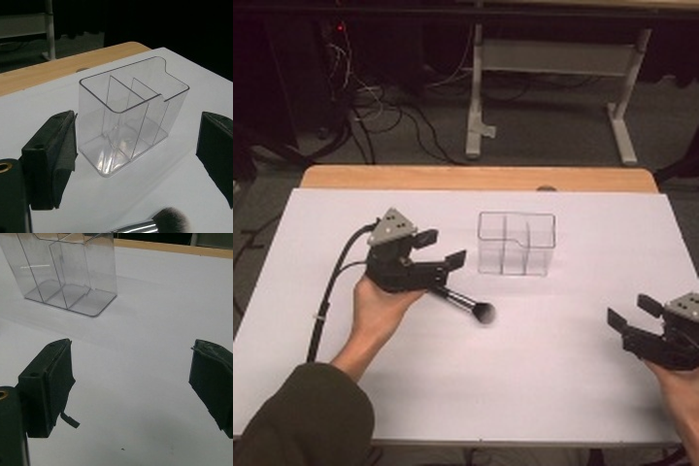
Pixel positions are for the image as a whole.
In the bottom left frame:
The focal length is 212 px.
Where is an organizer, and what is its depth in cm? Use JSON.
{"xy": [65, 272], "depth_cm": 22.4}
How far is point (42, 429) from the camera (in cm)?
7.4
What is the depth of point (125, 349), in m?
0.218
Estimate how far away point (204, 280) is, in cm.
30.2
